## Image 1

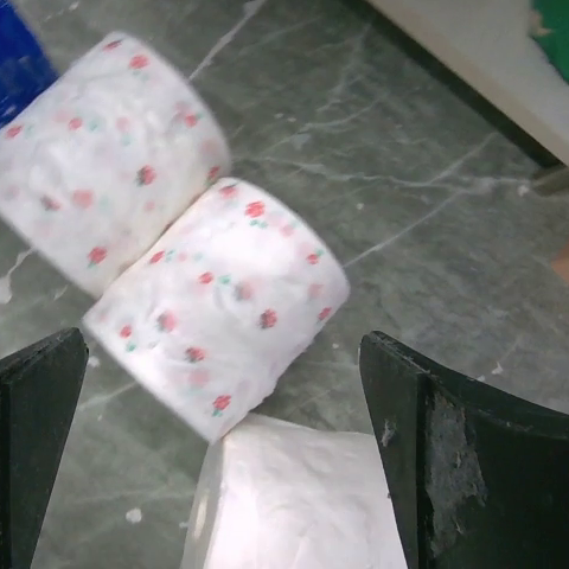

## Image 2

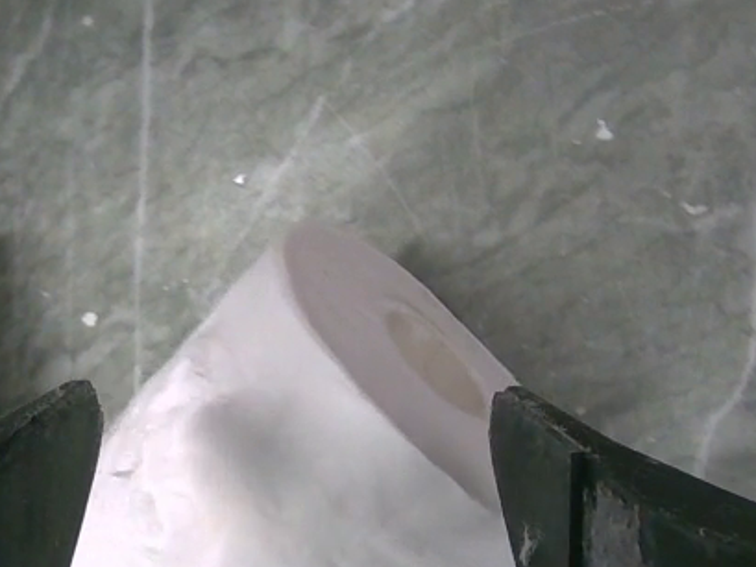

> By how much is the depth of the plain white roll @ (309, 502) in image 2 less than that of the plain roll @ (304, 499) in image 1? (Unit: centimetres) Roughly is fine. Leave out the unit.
7
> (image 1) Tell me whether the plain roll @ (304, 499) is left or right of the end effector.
right
